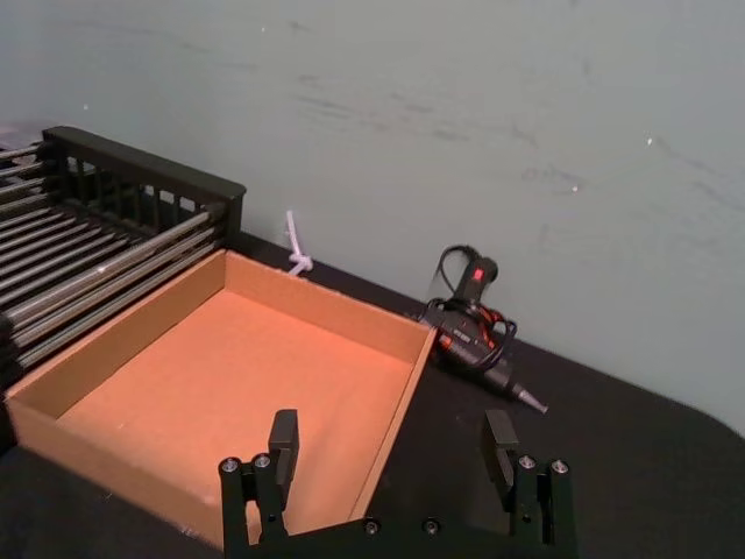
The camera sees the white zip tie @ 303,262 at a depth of 47.3 centimeters.
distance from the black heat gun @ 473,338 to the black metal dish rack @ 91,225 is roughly 38.4 centimeters
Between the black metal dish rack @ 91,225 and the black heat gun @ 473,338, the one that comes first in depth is the black heat gun.
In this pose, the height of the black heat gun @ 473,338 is 6.7 centimeters.
